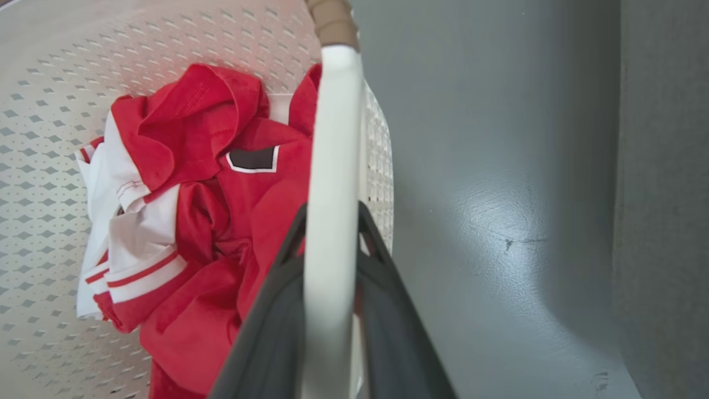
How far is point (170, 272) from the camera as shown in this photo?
188mm

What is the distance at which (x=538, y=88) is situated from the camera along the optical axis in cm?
36.9

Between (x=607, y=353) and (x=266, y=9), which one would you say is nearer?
(x=266, y=9)

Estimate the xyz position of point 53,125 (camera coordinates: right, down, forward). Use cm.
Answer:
(-21.4, -5.2, 22.4)

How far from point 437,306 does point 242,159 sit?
0.873 ft

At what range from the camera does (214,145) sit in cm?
21.8

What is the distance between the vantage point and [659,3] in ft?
0.730

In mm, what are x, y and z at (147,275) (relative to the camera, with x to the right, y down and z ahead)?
(-112, 42, 182)

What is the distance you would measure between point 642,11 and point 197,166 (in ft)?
1.045

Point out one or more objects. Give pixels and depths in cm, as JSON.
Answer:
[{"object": "basket wall", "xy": [75, 32], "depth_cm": 18.2}]

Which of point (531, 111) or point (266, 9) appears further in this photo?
point (531, 111)

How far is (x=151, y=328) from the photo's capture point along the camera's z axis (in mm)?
183

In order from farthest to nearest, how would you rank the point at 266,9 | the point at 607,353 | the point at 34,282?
1. the point at 607,353
2. the point at 34,282
3. the point at 266,9

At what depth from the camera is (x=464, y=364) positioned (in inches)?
14.34

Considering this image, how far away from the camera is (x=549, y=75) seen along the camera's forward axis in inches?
14.47

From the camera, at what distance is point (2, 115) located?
0.660ft

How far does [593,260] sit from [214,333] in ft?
1.117

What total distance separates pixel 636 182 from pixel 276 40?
0.234 metres
